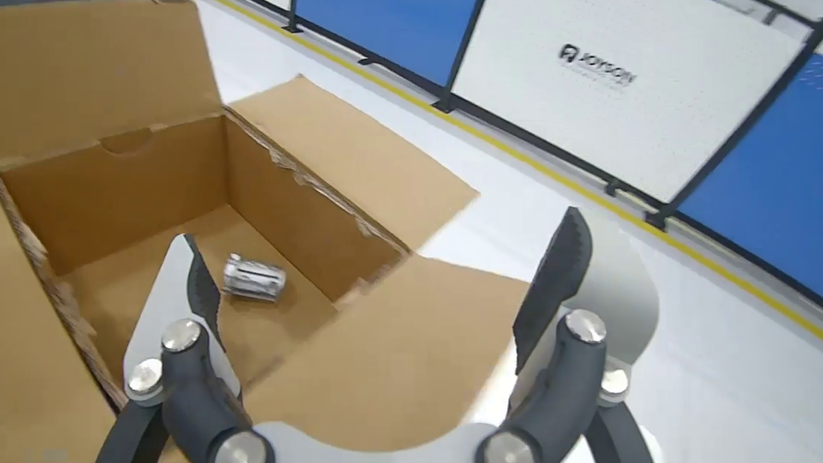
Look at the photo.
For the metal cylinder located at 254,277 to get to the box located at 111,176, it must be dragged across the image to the left.
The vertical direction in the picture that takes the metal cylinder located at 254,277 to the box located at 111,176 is up.
